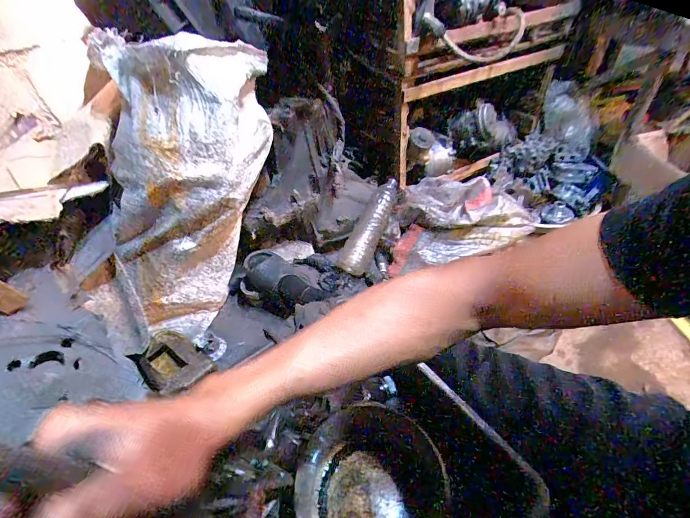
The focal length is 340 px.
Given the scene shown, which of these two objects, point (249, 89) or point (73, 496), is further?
point (249, 89)

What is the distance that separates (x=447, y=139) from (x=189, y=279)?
850 millimetres

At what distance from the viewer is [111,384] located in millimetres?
701

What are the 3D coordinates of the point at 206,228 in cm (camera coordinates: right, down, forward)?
(-30.4, -6.8, 74.8)

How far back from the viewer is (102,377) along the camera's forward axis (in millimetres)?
693

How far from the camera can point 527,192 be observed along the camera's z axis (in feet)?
3.42

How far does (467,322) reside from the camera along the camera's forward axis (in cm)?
27.6

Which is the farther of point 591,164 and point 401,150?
point 591,164

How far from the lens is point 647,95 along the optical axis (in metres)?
1.09

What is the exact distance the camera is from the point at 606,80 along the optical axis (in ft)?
4.05

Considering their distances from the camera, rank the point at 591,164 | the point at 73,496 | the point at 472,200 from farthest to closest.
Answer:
1. the point at 591,164
2. the point at 472,200
3. the point at 73,496

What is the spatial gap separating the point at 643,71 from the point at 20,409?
6.554ft

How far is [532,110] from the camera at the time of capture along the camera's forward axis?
120.8cm

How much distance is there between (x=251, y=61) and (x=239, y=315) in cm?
64.9

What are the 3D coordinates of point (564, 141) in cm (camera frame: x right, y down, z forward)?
(72.6, -39.1, 112.6)

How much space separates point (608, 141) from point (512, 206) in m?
0.54

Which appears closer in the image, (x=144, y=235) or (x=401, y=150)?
(x=144, y=235)

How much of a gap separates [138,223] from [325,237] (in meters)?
0.48

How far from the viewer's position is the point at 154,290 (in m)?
0.78

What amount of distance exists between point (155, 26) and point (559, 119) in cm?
118.9

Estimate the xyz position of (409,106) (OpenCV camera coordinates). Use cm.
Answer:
(17.8, -42.3, 94.6)

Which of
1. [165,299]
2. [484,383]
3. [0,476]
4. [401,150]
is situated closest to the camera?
[484,383]

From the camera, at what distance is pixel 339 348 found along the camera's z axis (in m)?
0.25
